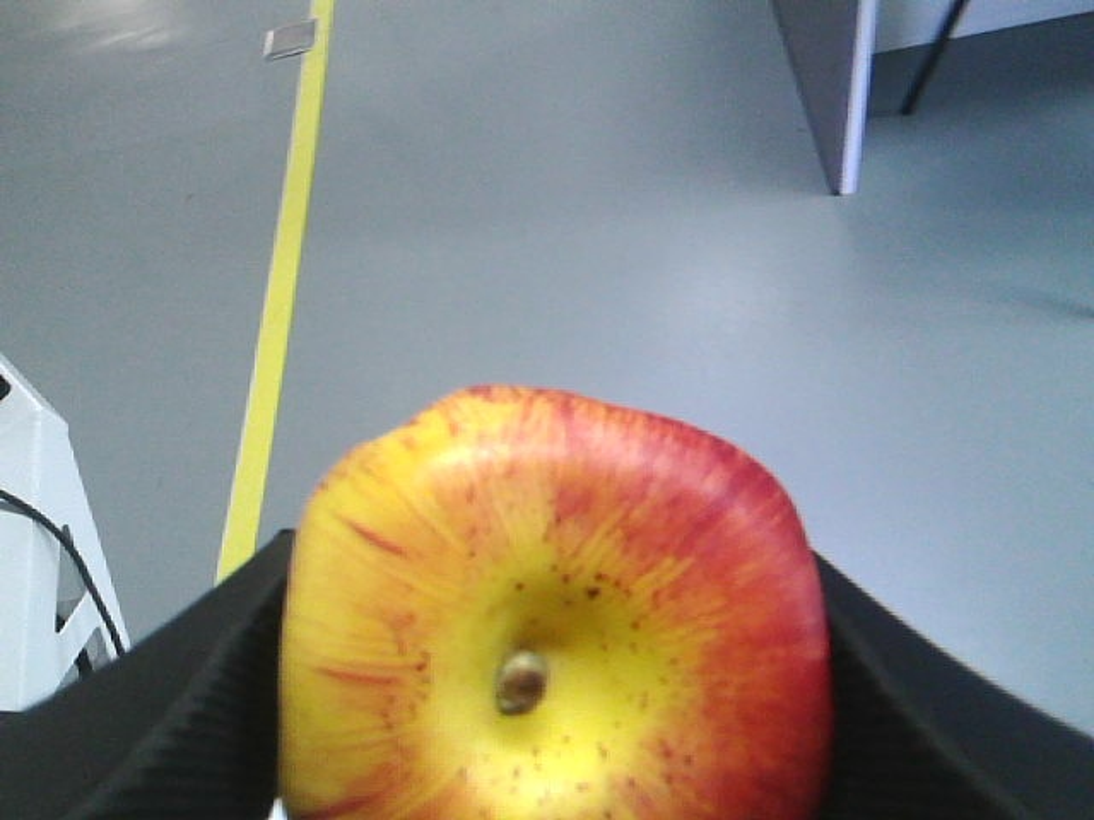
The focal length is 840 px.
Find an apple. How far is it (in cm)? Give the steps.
Location: (556, 617)
Edge pixels: (286, 603), (823, 603)
Apparent span = 823 - 286 = 537 px
Real span ≈ 6.1 cm
Depth = focal length · real span / apparent span = 840 · 6.1 / 537 = 9.5 cm
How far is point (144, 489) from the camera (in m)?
1.43
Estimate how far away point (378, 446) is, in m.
0.10
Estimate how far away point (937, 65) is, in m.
1.56
